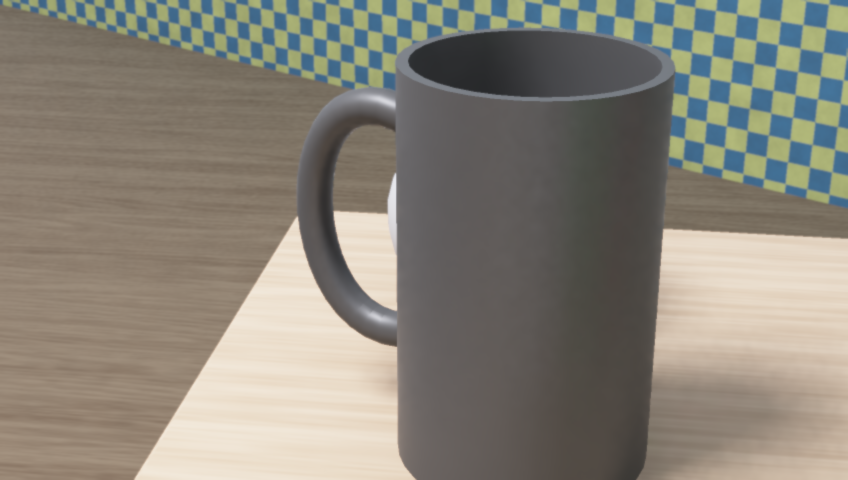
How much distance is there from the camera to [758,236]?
0.499 metres

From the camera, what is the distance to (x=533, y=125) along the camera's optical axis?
11.61 inches

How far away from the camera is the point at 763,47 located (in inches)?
117.15

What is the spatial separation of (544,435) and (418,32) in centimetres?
332.1

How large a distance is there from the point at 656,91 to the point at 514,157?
36 millimetres

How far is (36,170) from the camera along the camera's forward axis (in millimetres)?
3178

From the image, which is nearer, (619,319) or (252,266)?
(619,319)

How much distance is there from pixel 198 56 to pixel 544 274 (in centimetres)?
392.9

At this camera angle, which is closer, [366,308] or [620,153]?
[620,153]

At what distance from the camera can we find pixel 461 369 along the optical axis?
32.3cm

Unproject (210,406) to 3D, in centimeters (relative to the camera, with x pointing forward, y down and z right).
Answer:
(38.2, 4.7, -6.0)

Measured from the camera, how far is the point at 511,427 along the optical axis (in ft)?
1.064

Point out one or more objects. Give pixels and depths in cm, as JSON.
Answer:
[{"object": "mug", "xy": [512, 248], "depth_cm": 30.6}]

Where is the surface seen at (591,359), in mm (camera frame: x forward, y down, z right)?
(320, 28, 40)

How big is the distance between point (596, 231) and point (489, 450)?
0.201ft

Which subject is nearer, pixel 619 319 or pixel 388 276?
pixel 619 319

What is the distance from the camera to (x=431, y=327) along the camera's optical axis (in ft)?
1.068

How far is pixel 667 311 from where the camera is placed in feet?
1.443
